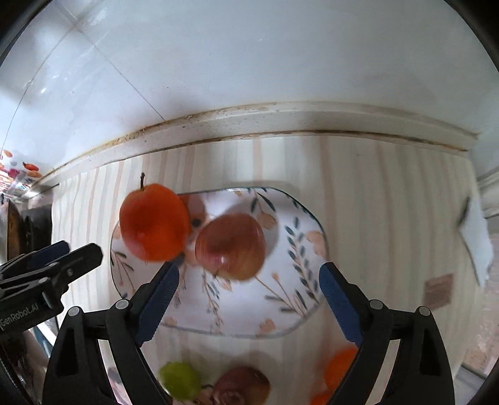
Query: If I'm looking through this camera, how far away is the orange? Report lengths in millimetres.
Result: The camera is 162 mm from the orange.
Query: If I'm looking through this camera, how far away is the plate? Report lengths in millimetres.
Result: The camera is 176 mm from the plate.
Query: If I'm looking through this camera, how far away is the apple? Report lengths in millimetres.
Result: The camera is 158 mm from the apple.
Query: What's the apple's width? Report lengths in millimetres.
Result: My estimate is 59 mm.
